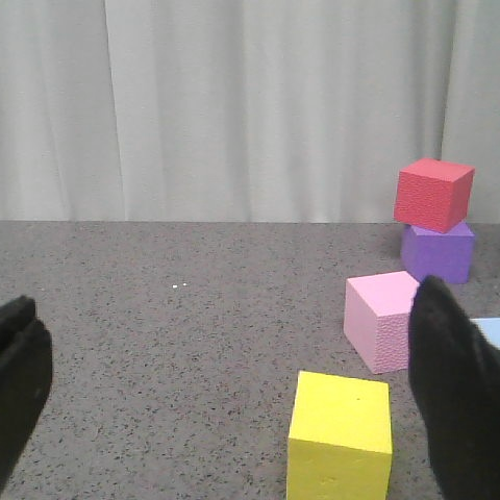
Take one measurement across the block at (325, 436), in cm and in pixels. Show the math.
Real size ≈ 5.9 cm
Opposite edges: (288, 435), (390, 438)
Apparent size = √((390 − 288)² + (438 − 435)²) = 102 px
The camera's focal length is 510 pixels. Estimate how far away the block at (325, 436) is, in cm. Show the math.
Distance from the camera = focal length × real size ÷ apparent size = 510 × 5.9 ÷ 102 = 29.5 cm
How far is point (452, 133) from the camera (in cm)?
65.9
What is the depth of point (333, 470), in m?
0.30
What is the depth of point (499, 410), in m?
0.07
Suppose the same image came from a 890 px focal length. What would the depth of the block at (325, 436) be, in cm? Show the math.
Distance from the camera = focal length × real size ÷ apparent size = 890 × 5.9 ÷ 102 = 51.5 cm
